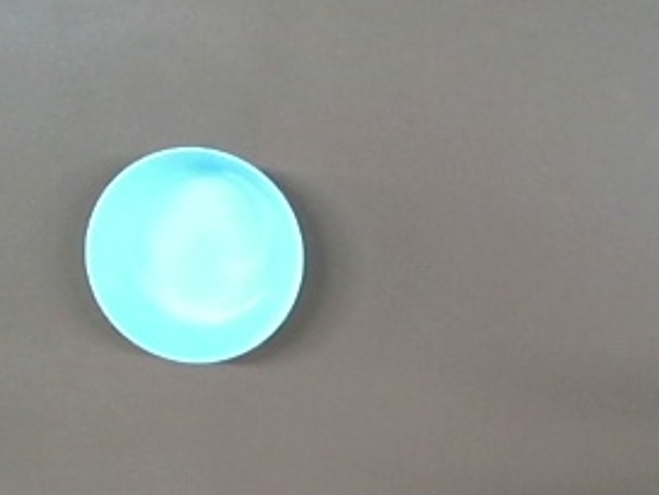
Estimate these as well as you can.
Q: Depth to the blue bowl, please.
A: Approximately 55.4 centimeters
Q: For a 5.2 centimeters opening, is the blue bowl narrow enough? Answer yes or no.
A: No
